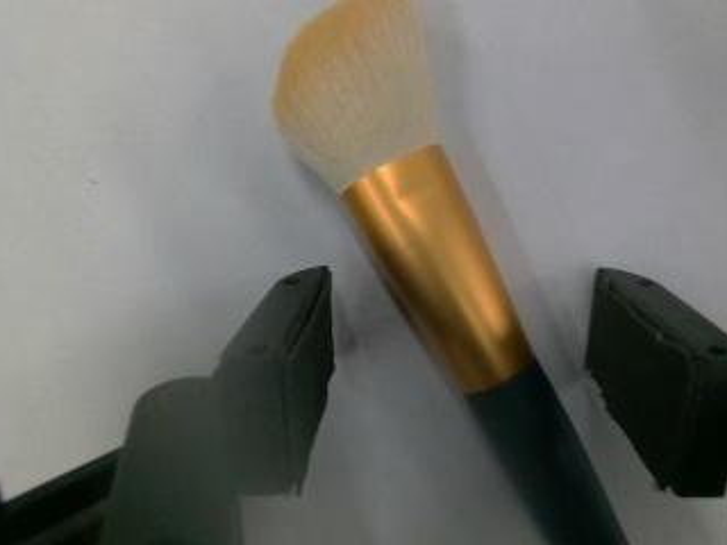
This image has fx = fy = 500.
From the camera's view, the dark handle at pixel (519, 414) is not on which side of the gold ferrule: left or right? left
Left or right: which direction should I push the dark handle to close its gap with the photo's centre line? left
